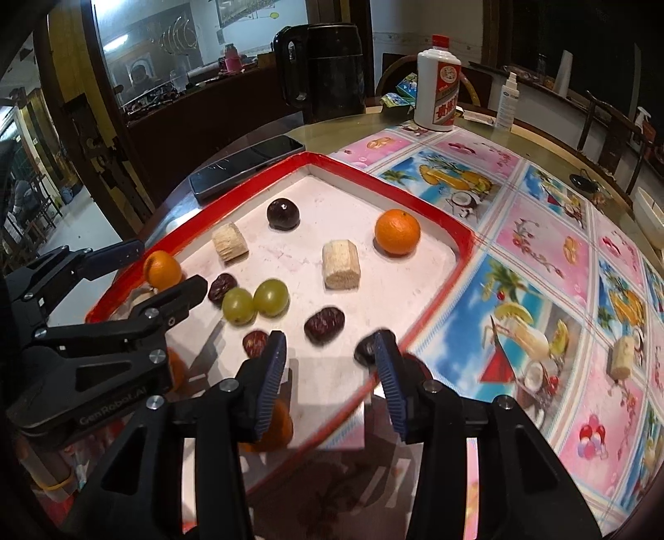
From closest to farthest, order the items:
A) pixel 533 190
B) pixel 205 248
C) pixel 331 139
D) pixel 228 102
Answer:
pixel 205 248, pixel 533 190, pixel 331 139, pixel 228 102

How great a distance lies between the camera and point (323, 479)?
0.371ft

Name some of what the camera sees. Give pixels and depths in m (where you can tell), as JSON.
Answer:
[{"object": "cane chunk", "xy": [623, 357]}, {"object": "date", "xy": [325, 325], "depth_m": 0.155}]

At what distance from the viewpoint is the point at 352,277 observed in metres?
0.17

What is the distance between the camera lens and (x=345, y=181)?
0.819 feet

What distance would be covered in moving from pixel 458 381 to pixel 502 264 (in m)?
0.12

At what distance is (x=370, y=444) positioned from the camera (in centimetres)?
12.5

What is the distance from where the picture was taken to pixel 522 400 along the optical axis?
0.406 ft

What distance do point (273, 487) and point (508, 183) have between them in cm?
41.1

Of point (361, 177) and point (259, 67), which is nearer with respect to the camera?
point (361, 177)

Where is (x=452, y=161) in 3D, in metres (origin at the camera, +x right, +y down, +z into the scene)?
(0.173, -0.158, 0.305)

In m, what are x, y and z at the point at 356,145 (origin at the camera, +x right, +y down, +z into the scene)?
(0.039, -0.184, 0.333)

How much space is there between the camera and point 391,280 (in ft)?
0.62

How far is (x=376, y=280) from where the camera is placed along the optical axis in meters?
0.19

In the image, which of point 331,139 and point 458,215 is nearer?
point 458,215

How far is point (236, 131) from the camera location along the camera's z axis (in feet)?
3.46

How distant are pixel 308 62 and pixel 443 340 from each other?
536 mm

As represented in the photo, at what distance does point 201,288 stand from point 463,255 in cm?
18.3
